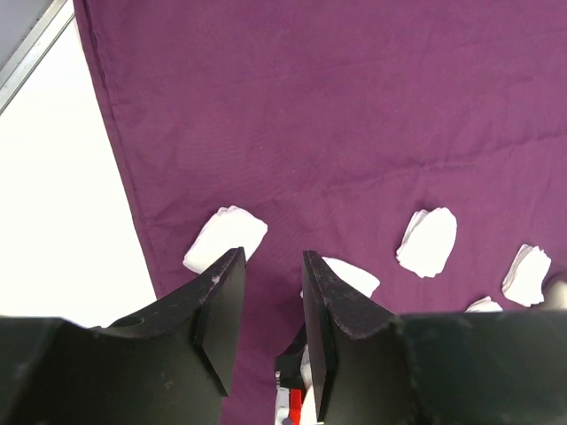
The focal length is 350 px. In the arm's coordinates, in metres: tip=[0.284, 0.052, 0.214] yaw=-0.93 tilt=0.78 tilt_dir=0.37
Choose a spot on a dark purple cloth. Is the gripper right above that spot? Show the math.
Dark purple cloth: pixel (333, 119)
Spot straight below the gripper: (228, 206)
Offset right in the picture ≈ 0.108 m
Offset up in the picture ≈ 0.085 m
Picture right, in the arm's axes = (cos(yaw), sin(yaw)) = (cos(-0.93), sin(-0.93)) = (0.598, -0.802)
Picture up, in the arm's axes = (-sin(yaw), cos(yaw)) = (0.802, 0.598)
Move = offset right · picture right + offset up · picture up = 0.108 · (0.598, -0.802) + 0.085 · (0.802, 0.598) = (0.133, -0.036) m
Goal = tip + move = (0.284, 0.052) + (0.133, -0.036) = (0.417, 0.016) m
Distance to move = √(0.133² + (-0.036)²) = 0.138 m
Lined up (within 0.02 m)? 0.138 ≥ 0.02, so no
